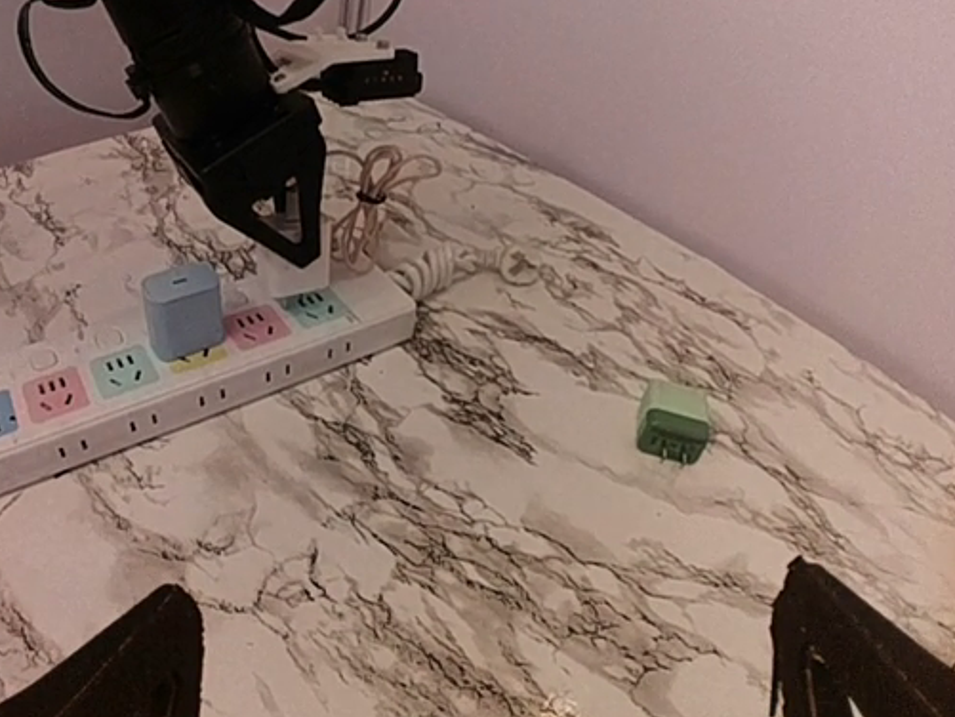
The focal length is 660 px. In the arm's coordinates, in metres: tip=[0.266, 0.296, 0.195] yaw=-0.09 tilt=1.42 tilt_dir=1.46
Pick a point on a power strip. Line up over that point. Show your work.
Power strip: at (39, 412)
Spot straight below the gripper: below the image
Gap right in the image: about -0.206 m
Gap up in the image: about 0.155 m
Image right, in the arm's axes = (cos(yaw), sin(yaw)) = (cos(-0.09), sin(-0.09)) = (0.996, -0.090)
Image up, in the arm's axes = (-sin(yaw), cos(yaw)) = (0.090, 0.996)
Move = gap right * image right + gap up * image up = -0.206 * (0.996, -0.090) + 0.155 * (0.090, 0.996) = (-0.191, 0.173) m
Target = tip + move = (0.266, 0.296) + (-0.191, 0.173) = (0.075, 0.469) m
Distance to move = sqrt((-0.191)^2 + 0.173^2) = 0.258 m
Lined up before moving (within 0.02 m)? 0.258 >= 0.02, so no
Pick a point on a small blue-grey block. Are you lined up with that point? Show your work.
Small blue-grey block: at (182, 300)
Spot straight below the gripper: below the image
Gap right in the image: about -0.138 m
Gap up in the image: about 0.218 m
Image right, in the arm's axes = (cos(yaw), sin(yaw)) = (cos(-0.09), sin(-0.09)) = (0.996, -0.090)
Image up, in the arm's axes = (-sin(yaw), cos(yaw)) = (0.090, 0.996)
Move = gap right * image right + gap up * image up = -0.138 * (0.996, -0.090) + 0.218 * (0.090, 0.996) = (-0.118, 0.230) m
Target = tip + move = (0.266, 0.296) + (-0.118, 0.230) = (0.148, 0.526) m
Distance to move = sqrt((-0.118)^2 + 0.230^2) = 0.259 m
Lined up (within 0.02 m)? 0.259 >= 0.02, so no
